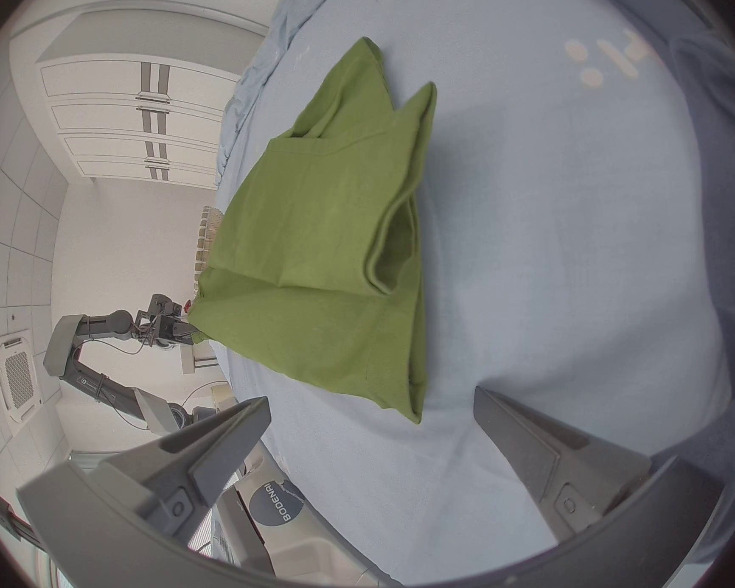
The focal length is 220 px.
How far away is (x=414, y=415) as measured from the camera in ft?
0.298

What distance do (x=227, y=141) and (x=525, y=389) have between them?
3.895 ft

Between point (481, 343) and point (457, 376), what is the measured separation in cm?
1.8

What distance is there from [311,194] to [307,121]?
8.4cm

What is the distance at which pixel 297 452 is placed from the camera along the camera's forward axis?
0.680ft

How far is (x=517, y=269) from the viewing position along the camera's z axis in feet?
0.227

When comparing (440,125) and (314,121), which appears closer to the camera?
(440,125)

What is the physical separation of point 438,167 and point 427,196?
0.049 ft

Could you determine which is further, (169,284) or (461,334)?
(169,284)

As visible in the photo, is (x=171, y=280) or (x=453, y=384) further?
(x=171, y=280)

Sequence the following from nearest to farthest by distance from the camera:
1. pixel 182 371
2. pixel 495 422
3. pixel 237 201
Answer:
1. pixel 495 422
2. pixel 237 201
3. pixel 182 371

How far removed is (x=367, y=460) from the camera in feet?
0.413

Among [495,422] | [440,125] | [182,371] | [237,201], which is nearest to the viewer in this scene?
[495,422]

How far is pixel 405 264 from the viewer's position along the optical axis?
10.0 centimetres

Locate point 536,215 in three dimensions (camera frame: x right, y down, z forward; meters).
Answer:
(0.059, -0.027, 0.063)

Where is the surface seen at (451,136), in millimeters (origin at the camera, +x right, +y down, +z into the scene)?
(39, -73, 85)

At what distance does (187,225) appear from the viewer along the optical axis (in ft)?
6.428

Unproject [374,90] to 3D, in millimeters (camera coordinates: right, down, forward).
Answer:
(5, -134, 113)

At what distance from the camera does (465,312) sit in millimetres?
84

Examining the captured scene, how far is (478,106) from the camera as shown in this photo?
0.074 m

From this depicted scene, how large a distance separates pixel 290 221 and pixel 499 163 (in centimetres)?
15.6

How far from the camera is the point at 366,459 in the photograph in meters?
0.127

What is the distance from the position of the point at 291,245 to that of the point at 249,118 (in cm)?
70.3
